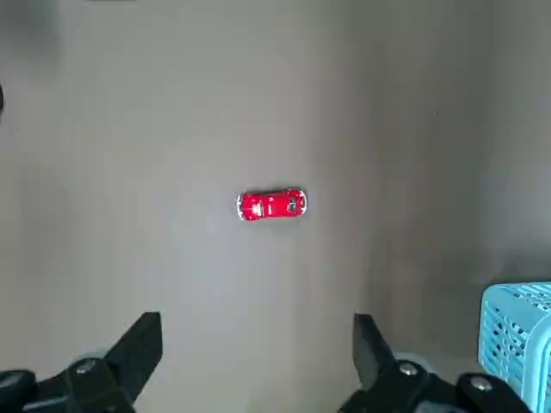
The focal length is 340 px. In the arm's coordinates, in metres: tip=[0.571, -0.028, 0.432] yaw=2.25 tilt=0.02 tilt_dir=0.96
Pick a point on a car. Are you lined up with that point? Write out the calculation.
Car: pixel (271, 206)
Spot straight below the gripper: (274, 207)
Error right in the image ≈ -0.005 m
Error up in the image ≈ 0.002 m
Image right, in the arm's axes = (cos(yaw), sin(yaw)) = (cos(2.25), sin(2.25)) = (-0.628, 0.778)
Image up, in the arm's axes = (-sin(yaw), cos(yaw)) = (-0.778, -0.628)
Move = error right × image right + error up × image up = -0.005 × (-0.628, 0.778) + 0.002 × (-0.778, -0.628) = (0.002, -0.005) m
Target = tip + move = (0.571, -0.028) + (0.002, -0.005) = (0.573, -0.033) m
Length of the move = √(0.002² + (-0.005)²) = 0.005 m
Lined up (within 0.02 m)? 0.005 < 0.02, so yes
